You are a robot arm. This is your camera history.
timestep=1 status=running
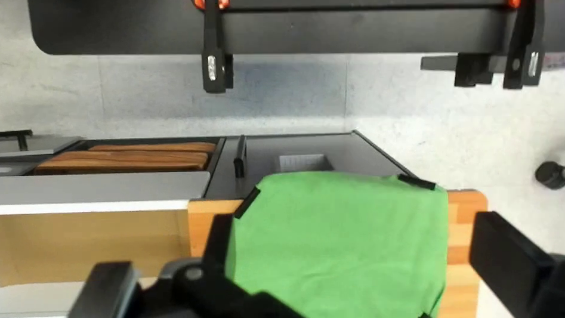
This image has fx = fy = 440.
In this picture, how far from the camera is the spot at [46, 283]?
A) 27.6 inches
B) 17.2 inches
A) 27.6 inches
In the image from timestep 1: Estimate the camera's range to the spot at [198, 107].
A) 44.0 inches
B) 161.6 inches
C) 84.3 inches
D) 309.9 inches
A) 44.0 inches
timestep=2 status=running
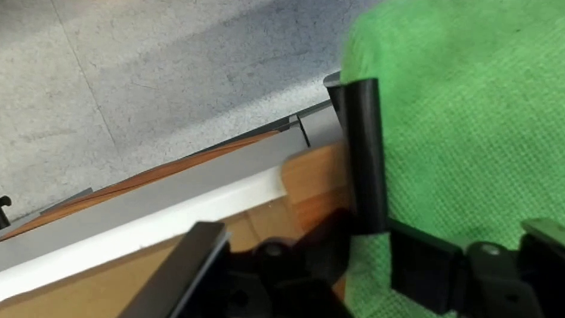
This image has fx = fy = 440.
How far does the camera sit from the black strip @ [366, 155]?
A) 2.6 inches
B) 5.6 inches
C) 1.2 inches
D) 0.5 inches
B) 5.6 inches
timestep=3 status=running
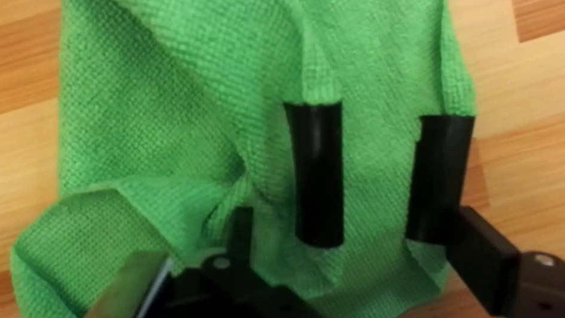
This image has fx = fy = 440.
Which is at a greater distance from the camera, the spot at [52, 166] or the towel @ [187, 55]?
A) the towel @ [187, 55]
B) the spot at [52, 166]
B) the spot at [52, 166]
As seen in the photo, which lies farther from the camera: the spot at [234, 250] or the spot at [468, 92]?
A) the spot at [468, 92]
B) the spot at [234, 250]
A) the spot at [468, 92]
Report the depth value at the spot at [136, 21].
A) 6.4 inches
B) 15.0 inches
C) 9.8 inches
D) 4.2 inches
A) 6.4 inches
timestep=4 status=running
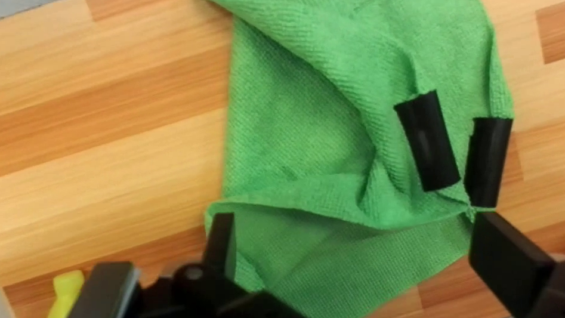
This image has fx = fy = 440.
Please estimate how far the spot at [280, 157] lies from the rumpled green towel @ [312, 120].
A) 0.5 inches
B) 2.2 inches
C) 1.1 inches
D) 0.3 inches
C) 1.1 inches
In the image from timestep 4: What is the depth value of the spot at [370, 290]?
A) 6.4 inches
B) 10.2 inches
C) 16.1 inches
B) 10.2 inches
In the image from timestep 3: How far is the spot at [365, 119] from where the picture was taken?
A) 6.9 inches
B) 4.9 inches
A) 6.9 inches
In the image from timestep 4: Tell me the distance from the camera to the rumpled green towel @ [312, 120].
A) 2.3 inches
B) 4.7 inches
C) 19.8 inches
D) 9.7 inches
D) 9.7 inches
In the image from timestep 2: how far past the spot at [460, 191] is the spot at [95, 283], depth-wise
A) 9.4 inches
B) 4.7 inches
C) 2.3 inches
B) 4.7 inches
